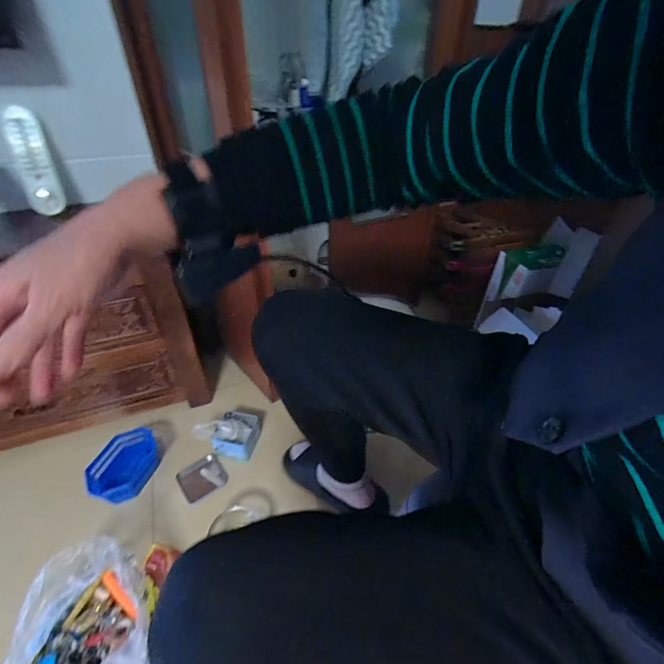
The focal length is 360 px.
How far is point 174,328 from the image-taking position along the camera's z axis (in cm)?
84.7

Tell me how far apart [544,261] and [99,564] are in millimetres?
1220

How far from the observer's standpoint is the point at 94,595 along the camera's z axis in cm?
64.0

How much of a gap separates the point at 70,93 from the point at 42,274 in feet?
2.91

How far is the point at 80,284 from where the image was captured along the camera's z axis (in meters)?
0.23

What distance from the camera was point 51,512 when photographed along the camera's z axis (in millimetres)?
737

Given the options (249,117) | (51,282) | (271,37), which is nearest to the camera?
(51,282)

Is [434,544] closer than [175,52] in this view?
Yes

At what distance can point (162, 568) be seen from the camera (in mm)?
683

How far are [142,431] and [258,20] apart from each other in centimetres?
94.1

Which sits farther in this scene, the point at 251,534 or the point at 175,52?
the point at 175,52

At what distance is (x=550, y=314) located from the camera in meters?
1.02

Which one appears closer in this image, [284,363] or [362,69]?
[284,363]

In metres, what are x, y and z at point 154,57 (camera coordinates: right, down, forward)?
(-0.317, -0.489, 0.639)

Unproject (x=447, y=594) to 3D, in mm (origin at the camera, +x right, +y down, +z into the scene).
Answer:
(95, 217, 297)

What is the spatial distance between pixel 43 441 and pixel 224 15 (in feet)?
3.16

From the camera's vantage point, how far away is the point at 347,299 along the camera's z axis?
0.48 m

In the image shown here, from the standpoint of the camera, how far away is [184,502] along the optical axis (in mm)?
781

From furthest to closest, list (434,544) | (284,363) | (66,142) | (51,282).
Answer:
(66,142)
(284,363)
(434,544)
(51,282)

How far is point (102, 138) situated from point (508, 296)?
1176 mm

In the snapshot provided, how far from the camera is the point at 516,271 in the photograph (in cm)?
100.8

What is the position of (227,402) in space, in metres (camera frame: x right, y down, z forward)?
(-0.302, 0.203, 1.038)
